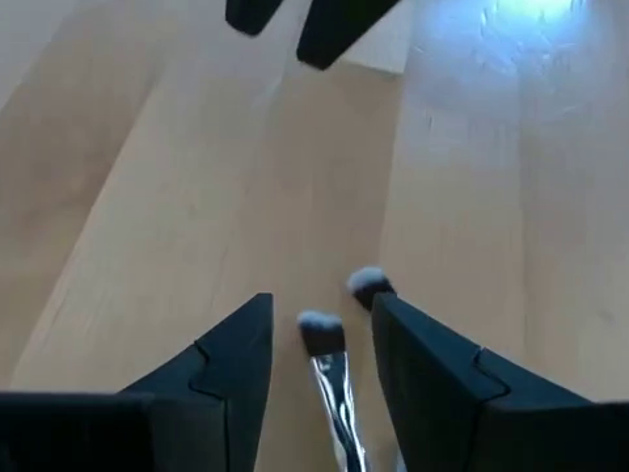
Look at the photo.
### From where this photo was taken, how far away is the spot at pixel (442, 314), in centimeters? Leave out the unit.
13.6

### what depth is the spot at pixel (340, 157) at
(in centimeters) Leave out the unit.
16.0

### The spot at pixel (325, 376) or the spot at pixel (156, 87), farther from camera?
spot at pixel (156, 87)

